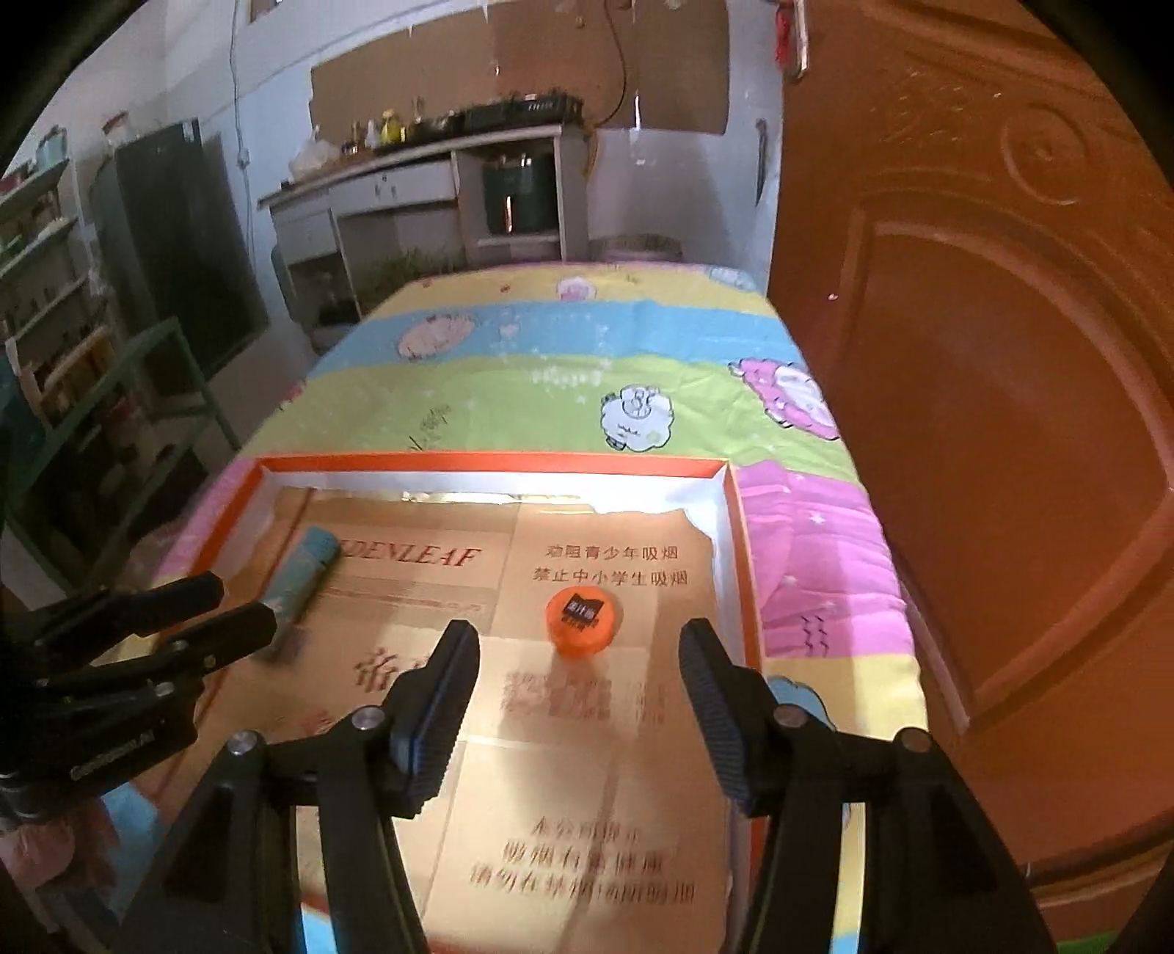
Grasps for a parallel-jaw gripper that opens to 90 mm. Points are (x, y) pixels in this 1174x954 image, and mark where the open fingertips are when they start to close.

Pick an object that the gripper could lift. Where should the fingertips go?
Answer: [[523, 632], [636, 616]]

